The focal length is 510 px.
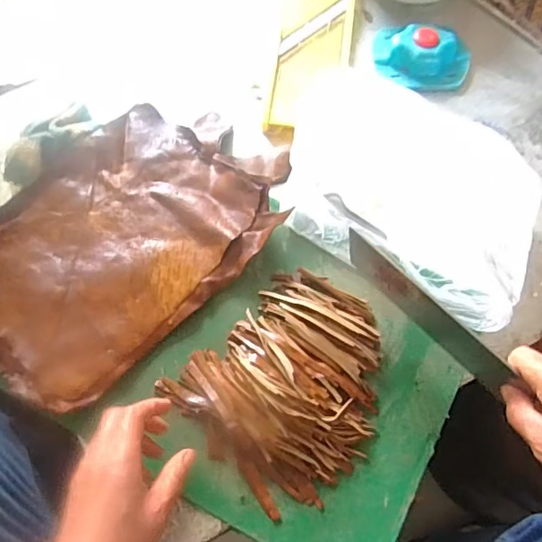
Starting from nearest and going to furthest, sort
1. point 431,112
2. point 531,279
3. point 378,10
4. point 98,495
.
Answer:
point 98,495 < point 531,279 < point 431,112 < point 378,10

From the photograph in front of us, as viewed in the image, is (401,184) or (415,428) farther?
(401,184)

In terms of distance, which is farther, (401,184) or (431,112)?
(431,112)

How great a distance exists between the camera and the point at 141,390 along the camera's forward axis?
48.1cm

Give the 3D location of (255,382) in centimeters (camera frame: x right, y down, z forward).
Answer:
(-1.4, 10.3, 45.6)

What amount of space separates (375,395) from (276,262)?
176 mm

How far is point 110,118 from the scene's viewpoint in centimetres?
62.9

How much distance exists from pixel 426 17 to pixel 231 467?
2.160 ft

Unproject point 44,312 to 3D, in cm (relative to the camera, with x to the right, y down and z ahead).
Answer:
(-23.0, 4.4, 50.8)

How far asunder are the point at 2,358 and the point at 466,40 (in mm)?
701

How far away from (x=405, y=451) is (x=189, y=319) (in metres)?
0.246

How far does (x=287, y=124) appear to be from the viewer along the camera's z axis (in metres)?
0.655

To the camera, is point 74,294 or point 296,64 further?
point 296,64

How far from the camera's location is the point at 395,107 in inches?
26.69

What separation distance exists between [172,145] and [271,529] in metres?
0.426

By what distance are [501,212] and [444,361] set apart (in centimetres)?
17.4

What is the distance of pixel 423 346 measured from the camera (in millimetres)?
513

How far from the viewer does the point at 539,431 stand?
0.358 metres

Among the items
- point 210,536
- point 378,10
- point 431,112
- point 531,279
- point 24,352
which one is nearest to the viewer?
point 210,536

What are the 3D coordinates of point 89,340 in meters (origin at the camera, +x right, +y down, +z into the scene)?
(-0.179, 0.070, 0.493)

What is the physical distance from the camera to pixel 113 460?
1.187 feet

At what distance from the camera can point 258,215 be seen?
0.552 meters

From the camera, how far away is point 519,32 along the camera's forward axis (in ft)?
2.447
